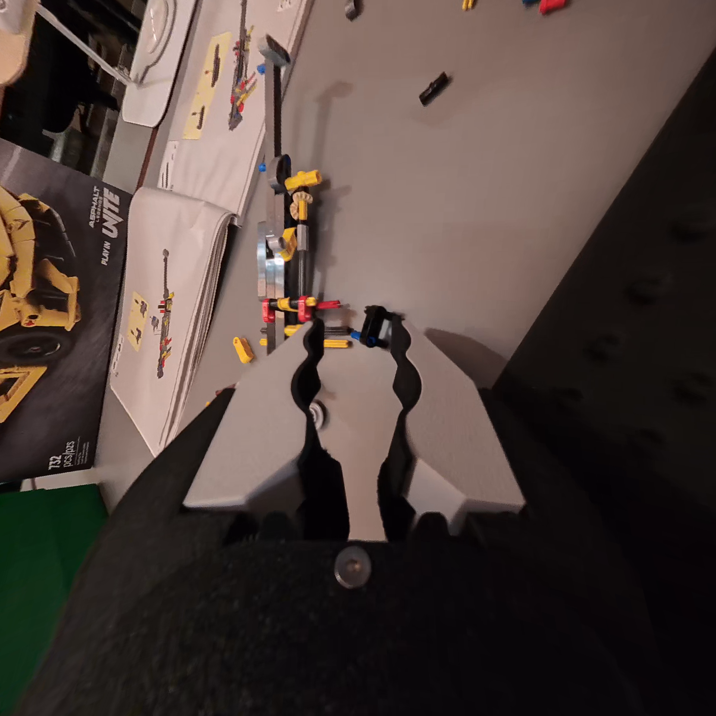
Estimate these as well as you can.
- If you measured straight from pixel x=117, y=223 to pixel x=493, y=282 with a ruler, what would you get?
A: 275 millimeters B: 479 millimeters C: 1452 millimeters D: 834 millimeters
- B
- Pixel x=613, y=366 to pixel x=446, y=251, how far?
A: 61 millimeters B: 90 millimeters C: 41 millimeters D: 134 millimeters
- B
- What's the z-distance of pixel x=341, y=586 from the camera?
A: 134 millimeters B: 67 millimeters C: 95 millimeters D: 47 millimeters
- D
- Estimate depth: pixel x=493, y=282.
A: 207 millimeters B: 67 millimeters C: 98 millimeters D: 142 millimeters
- D
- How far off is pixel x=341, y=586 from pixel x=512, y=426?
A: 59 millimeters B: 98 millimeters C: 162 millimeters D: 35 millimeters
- A
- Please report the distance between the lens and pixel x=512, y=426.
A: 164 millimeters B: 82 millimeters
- B
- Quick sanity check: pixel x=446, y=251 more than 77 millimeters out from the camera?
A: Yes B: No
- A
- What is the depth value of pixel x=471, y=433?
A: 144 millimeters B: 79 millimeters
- B
